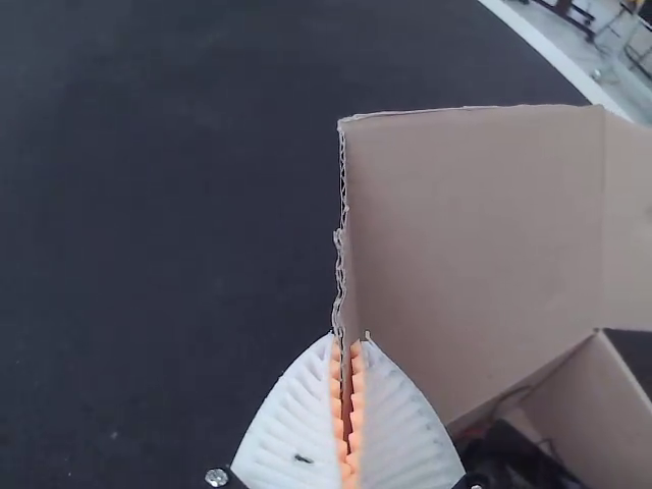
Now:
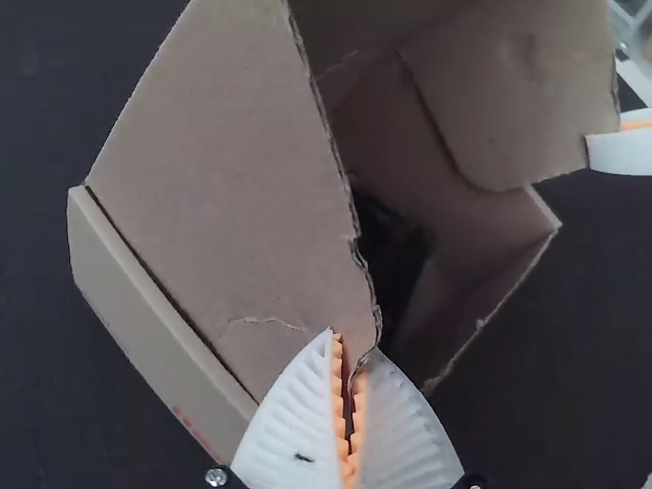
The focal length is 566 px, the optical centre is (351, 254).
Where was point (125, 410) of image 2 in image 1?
out of view
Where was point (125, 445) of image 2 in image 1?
out of view
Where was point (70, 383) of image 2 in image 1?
out of view
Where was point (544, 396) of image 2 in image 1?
out of view
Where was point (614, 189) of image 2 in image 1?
out of view
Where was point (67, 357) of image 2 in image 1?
out of view
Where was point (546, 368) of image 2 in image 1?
out of view
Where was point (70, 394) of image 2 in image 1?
out of view
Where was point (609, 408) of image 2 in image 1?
out of view
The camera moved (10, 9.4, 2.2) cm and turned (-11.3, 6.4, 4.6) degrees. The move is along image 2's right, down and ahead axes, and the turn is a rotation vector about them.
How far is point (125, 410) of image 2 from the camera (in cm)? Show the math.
Same point in image 1: out of view, so can't triangulate
Depth ≈ 22.7 cm
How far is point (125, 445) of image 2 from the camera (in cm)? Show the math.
Same point in image 1: out of view, so can't triangulate
Depth ≈ 21.8 cm
